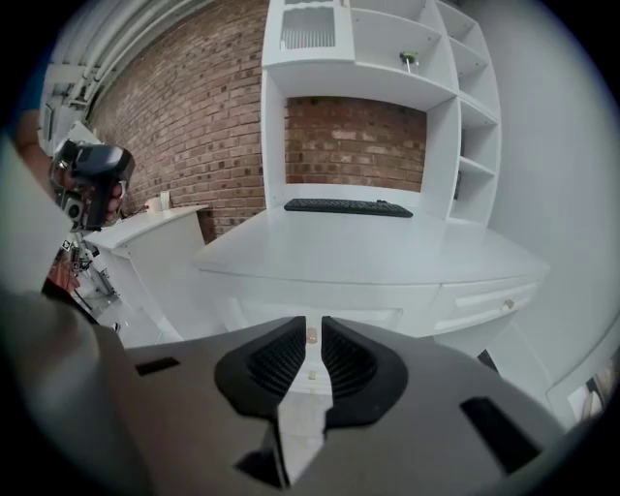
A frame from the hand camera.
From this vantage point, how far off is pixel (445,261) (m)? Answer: 0.216 m.
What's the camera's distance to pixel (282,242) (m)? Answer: 0.269 m.
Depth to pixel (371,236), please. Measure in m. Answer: 0.303 m.
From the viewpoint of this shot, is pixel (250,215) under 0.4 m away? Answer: No.
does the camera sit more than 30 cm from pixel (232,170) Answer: Yes.
